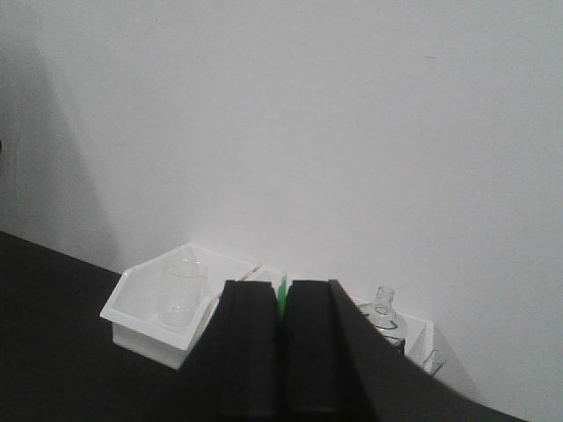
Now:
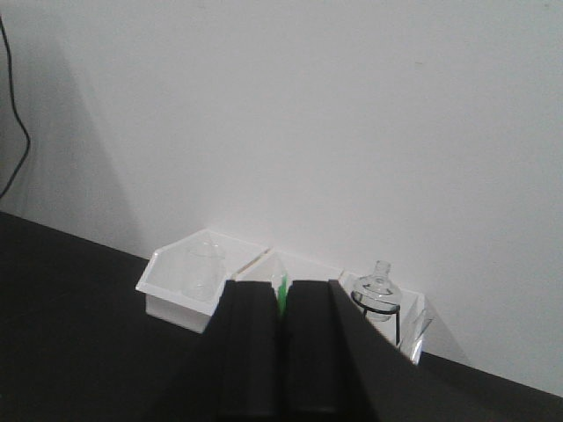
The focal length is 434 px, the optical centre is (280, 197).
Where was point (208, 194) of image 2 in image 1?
[190, 205]
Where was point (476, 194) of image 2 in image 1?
[493, 209]
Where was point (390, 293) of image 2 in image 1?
[393, 326]
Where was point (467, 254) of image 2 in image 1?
[483, 278]
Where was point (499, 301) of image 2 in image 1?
[519, 332]
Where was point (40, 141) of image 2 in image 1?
[10, 144]
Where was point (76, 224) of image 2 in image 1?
[48, 236]
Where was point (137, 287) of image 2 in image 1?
[102, 314]
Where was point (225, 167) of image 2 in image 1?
[210, 175]
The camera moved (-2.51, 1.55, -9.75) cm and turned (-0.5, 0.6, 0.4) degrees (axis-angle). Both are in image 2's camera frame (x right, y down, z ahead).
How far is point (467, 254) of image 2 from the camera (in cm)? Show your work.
Same point in image 1: (483, 278)
Lens distortion: small
Without the rotation = (483, 278) rotated by (0.5, -0.6, -0.4) degrees = (478, 272)
Parallax in y = 272 − 254 = 18 px
Pixels from centre = 272 − 197 = 75 px
Depth = (focal length × move down − pixels from centre × move ahead) ÷ parallax = (434 × 1.55 − 75 × (-9.75)) ÷ 18 = (672.7 − (-731.25)) ÷ 18 = 1403.95 ÷ 18 = 78.0 cm
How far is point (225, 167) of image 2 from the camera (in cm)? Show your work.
Same point in image 1: (210, 175)
Lens distortion: small
Without the rotation = (210, 175) rotated by (0.5, -0.6, -0.4) degrees = (205, 172)
Parallax in x = 205 − 225 = -20 px
Pixels from centre = 205 − 280 = -75 px
Depth = (focal length × move right − pixels from centre × move ahead) ÷ parallax = (434 × (-2.51) − (-75) × (-9.75)) ÷ (-20) = (-1089.34 − 731.25) ÷ (-20) = -1820.59 ÷ (-20) = 91.0 cm
